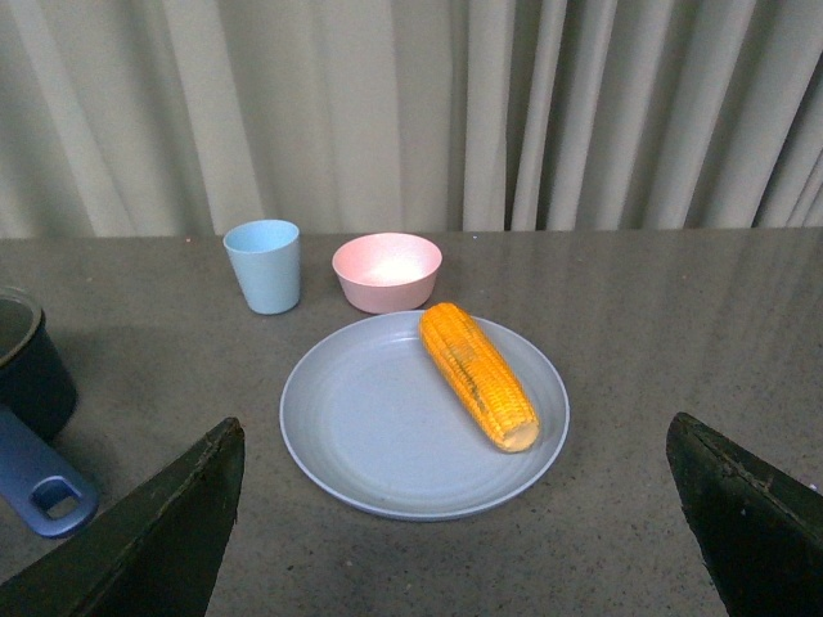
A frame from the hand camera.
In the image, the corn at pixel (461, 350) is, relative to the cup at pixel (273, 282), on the right.
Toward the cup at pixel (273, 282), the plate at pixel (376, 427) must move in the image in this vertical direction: up.
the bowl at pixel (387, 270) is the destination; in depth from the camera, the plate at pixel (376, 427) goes farther
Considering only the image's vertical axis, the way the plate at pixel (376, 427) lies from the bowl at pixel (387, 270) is down.
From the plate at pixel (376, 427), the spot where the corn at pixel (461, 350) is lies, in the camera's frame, 69 millimeters right, 61 millimeters up and 10 millimeters forward.
